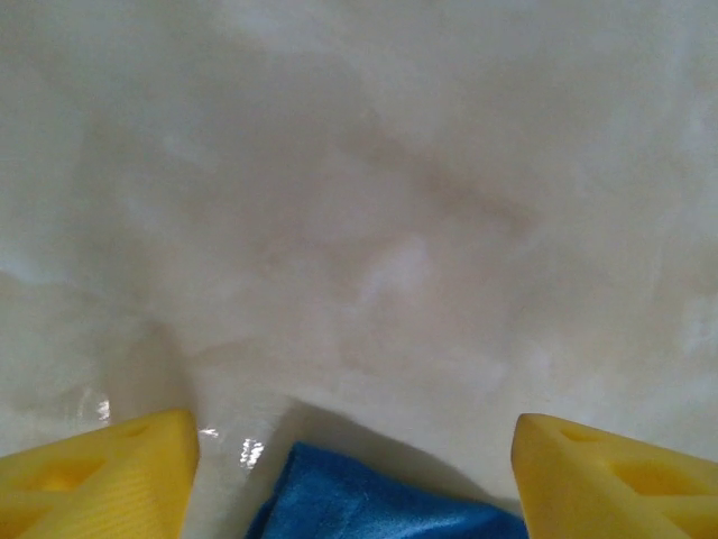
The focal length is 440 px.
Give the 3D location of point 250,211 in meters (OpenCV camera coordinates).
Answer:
(-0.020, -0.012, 0.086)

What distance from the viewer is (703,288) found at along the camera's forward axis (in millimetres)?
108

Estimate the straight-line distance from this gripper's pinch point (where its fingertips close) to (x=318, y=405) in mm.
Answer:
12

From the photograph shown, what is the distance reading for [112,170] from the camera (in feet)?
0.26

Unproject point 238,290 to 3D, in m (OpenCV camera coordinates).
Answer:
(-0.023, 0.003, 0.090)

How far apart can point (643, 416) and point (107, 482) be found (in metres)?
0.13

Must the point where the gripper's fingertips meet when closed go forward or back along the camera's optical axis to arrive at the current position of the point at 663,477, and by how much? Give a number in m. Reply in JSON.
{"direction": "back", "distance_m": 0.023}

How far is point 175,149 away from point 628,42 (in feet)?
0.30

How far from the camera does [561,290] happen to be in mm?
102

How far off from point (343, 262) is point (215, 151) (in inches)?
1.29

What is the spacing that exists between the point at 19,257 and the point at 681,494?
0.385ft

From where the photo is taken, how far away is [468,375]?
106mm

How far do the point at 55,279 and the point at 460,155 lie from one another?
0.08 meters

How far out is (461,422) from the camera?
11.0 centimetres

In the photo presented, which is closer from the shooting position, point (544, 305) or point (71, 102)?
point (71, 102)

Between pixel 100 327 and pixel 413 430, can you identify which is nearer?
pixel 100 327

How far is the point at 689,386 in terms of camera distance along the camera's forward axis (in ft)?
0.39

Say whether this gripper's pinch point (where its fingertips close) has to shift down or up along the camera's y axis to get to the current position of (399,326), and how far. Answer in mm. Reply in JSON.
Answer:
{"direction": "up", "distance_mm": 22}

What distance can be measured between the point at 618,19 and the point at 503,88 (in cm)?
2.6

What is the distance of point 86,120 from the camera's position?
0.251 ft

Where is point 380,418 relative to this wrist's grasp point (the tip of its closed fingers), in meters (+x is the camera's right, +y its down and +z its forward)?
(0.006, 0.000, 0.012)

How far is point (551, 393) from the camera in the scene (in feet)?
0.37

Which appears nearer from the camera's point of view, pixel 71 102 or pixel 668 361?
pixel 71 102

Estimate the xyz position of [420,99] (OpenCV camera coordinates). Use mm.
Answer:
(13, -33, 84)

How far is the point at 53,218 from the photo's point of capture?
0.264ft
